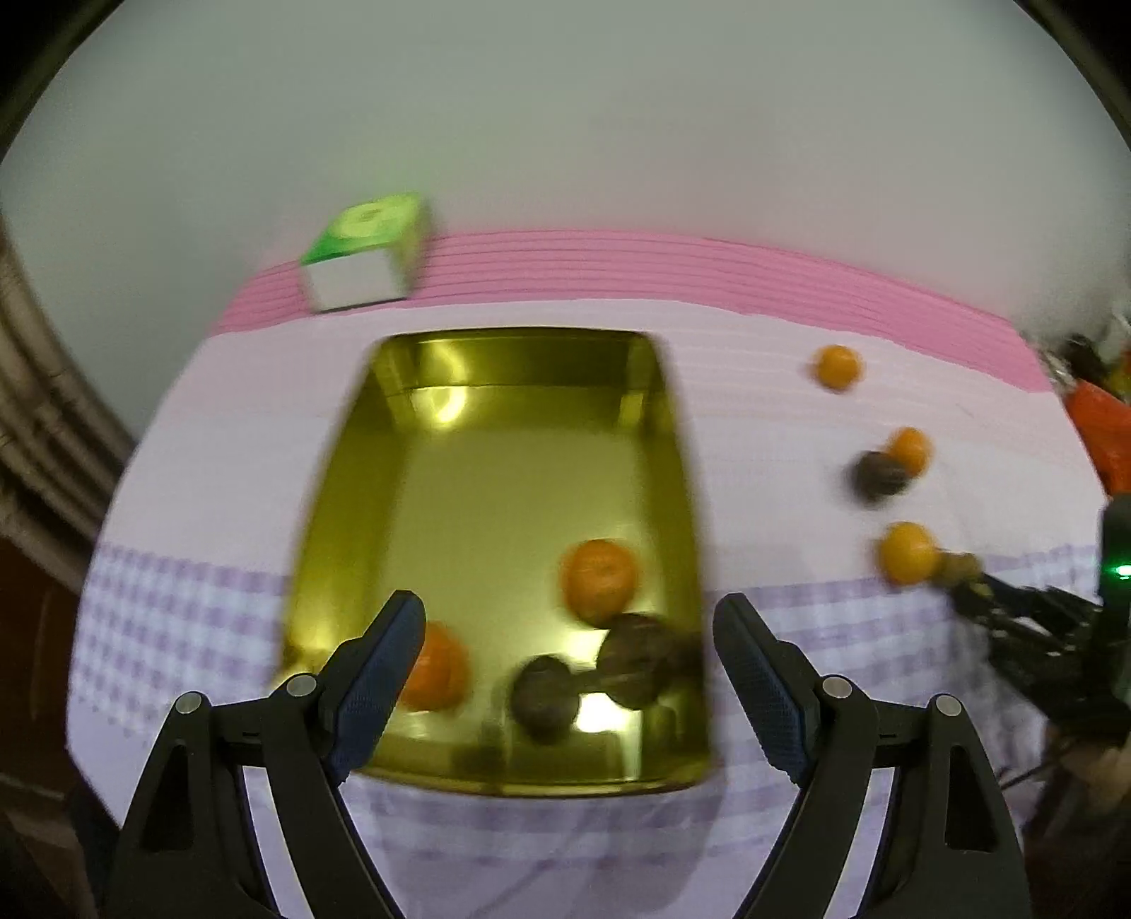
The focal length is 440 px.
Q1. To be at the oranges, must the green box at (364, 252) go farther from the camera or closer to it?
A1. closer

Q2. Looking at the gripper camera image, is one of the oranges narrower than 0.83 inches?
A2. no

Q3. State which way the green box at (364, 252) must move sideways for it to be horizontally centred in the photo.
A3. right

